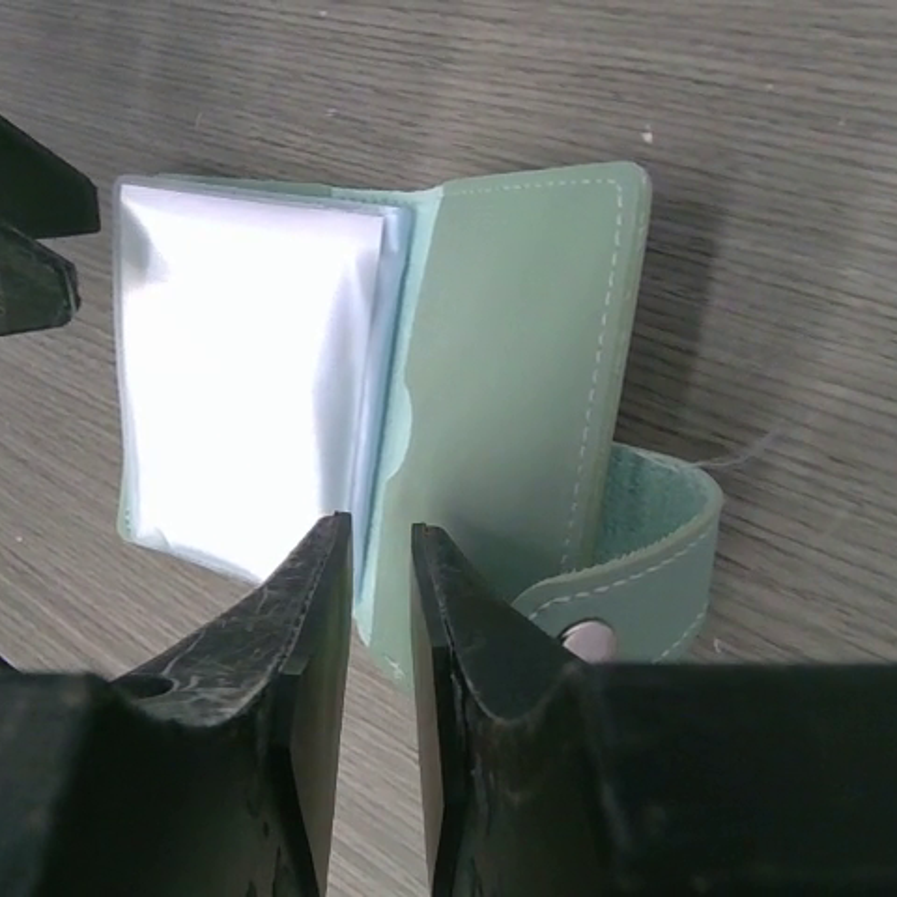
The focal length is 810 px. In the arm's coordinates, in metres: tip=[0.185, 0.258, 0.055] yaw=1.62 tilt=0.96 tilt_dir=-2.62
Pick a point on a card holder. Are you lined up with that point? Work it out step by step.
Card holder: at (580, 514)
Going straight down, the gripper lands at: (408, 533)
Gap right in the picture ≈ 0.036 m
Gap up in the picture ≈ 0.007 m
Picture right, in the arm's axes = (cos(yaw), sin(yaw)) = (cos(1.62), sin(1.62)) = (-0.049, 0.999)
Picture up, in the arm's axes = (-sin(yaw), cos(yaw)) = (-0.999, -0.049)
Move = gap right * picture right + gap up * picture up = 0.036 * (-0.049, 0.999) + 0.007 * (-0.999, -0.049) = (-0.009, 0.036) m
New position = tip + move = (0.185, 0.258) + (-0.009, 0.036) = (0.176, 0.294) m
Length of the move = sqrt((-0.009)^2 + 0.036^2) = 0.037 m
Lined up (within 0.02 m)? 0.037 >= 0.02, so no
